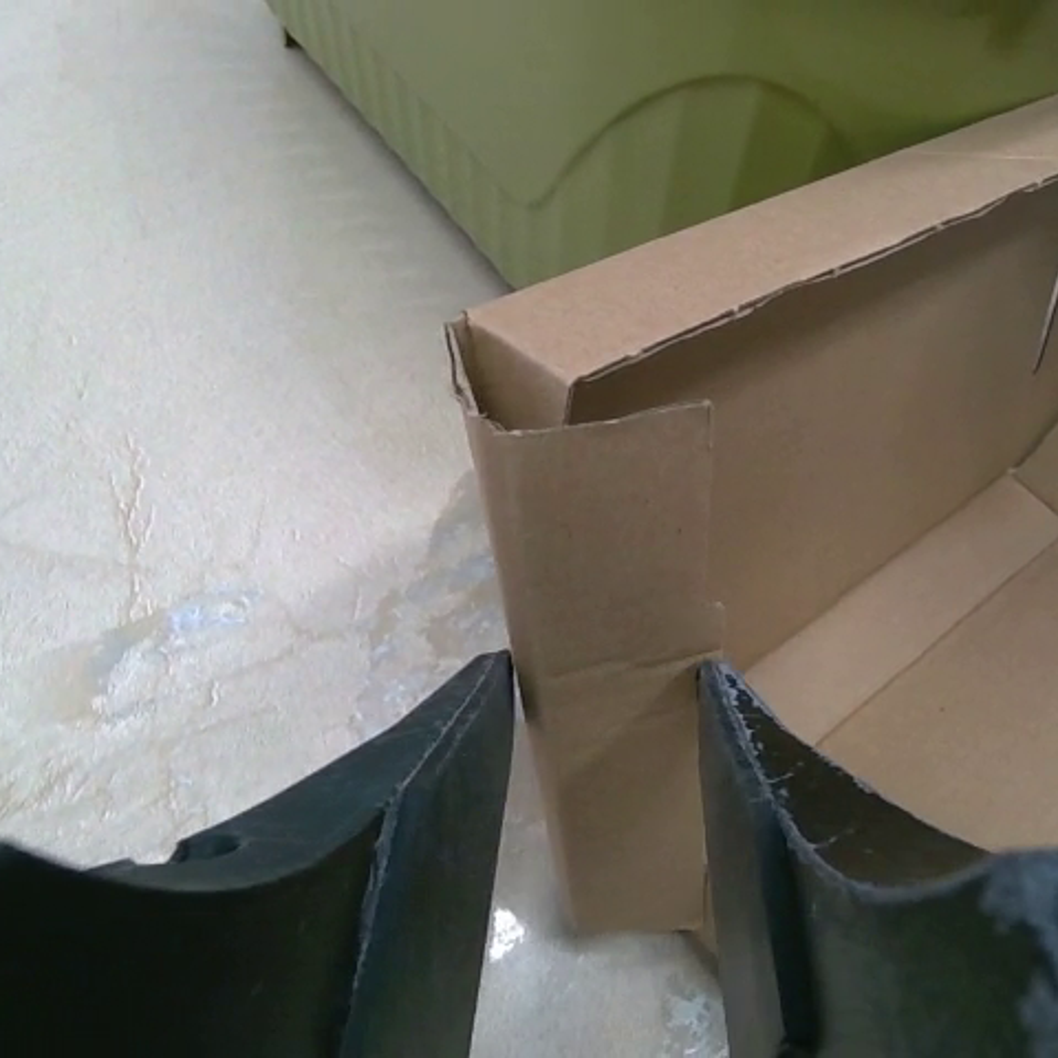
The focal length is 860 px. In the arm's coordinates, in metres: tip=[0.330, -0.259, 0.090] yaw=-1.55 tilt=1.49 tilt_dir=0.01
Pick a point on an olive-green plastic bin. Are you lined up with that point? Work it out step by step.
Olive-green plastic bin: pixel (578, 131)
Going straight down, the gripper lands at: (605, 677)
Offset right in the image ≈ -0.013 m
Offset up in the image ≈ 0.134 m
Image right, in the arm's axes = (cos(yaw), sin(yaw)) = (cos(-1.55), sin(-1.55)) = (0.021, -1.000)
Image up, in the arm's axes = (-sin(yaw), cos(yaw)) = (1.000, 0.021)
Move = offset right · image right + offset up · image up = -0.013 · (0.021, -1.000) + 0.134 · (1.000, 0.021) = (0.134, 0.016) m
Target = tip + move = (0.330, -0.259) + (0.134, 0.016) = (0.464, -0.243) m
Length of the move = √(0.134² + 0.016²) = 0.135 m
Lined up (within 0.02 m)? 0.135 ≥ 0.02, so no
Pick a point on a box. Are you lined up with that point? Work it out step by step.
Box: pixel (799, 439)
Going straight down, the gripper lands at: (605, 677)
Offset right in the image ≈ 0.044 m
Offset up in the image ≈ 0.070 m
Image right, in the arm's axes = (cos(yaw), sin(yaw)) = (cos(-1.55), sin(-1.55)) = (0.021, -1.000)
Image up, in the arm's axes = (-sin(yaw), cos(yaw)) = (1.000, 0.021)
Move = offset right · image right + offset up · image up = 0.044 · (0.021, -1.000) + 0.070 · (1.000, 0.021) = (0.071, -0.043) m
Target = tip + move = (0.330, -0.259) + (0.071, -0.043) = (0.401, -0.302) m
Length of the move = √(0.071² + (-0.043)²) = 0.083 m
Lined up (within 0.02 m)? 0.083 ≥ 0.02, so no
